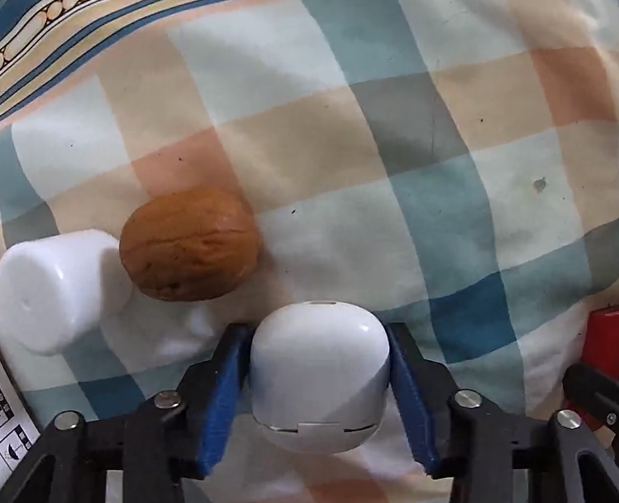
The spot at x=231, y=173 lies at roughly 10 cm from the camera.
The distance between the lens and the spot at x=72, y=116 is 10 cm.
The spot at x=60, y=384 is at a depth of 11 cm.
